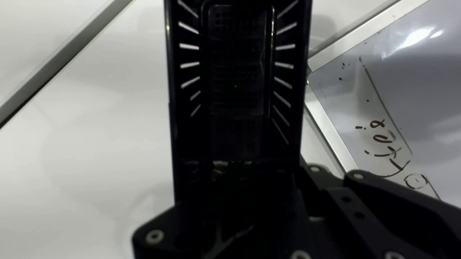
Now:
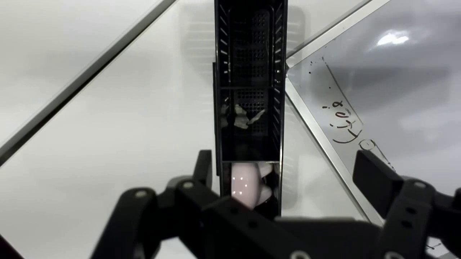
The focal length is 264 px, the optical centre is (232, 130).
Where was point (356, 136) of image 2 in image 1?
[400, 168]
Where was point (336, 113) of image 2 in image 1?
[375, 137]
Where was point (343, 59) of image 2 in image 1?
[389, 62]
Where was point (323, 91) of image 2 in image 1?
[358, 105]
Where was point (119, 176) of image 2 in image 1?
[86, 203]
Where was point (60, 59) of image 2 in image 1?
[9, 53]
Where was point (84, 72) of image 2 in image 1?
[40, 69]
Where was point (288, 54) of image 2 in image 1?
[310, 52]
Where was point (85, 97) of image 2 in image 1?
[42, 102]
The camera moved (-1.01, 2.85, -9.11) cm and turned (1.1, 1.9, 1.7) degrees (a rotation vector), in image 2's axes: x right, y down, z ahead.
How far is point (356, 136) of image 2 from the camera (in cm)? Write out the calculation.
In image 1: (400, 168)
Lens distortion: small
Without the rotation = (400, 168) rotated by (-1.1, -1.9, -1.7) degrees = (389, 168)
Parallax in x = 389 - 356 = 33 px
Pixels from centre = 389 - 232 = 157 px
Depth = (focal length * move right - pixels from centre * move ahead) / parallax = (264 * (-1.01) - 157 * (-9.11)) / 33 = (-266.64 - (-1430.27)) / 33 = 1163.63 / 33 = 35.3 cm
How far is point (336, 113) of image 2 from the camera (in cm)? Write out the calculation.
In image 1: (375, 137)
Lens distortion: small
Without the rotation = (375, 137) rotated by (-1.1, -1.9, -1.7) degrees = (364, 138)
Parallax in x = 364 - 336 = 28 px
Pixels from centre = 364 - 232 = 132 px
Depth = (focal length * move right - pixels from centre * move ahead) / parallax = (264 * (-1.01) - 132 * (-9.11)) / 28 = (-266.64 - (-1202.52)) / 28 = 935.88 / 28 = 33.4 cm
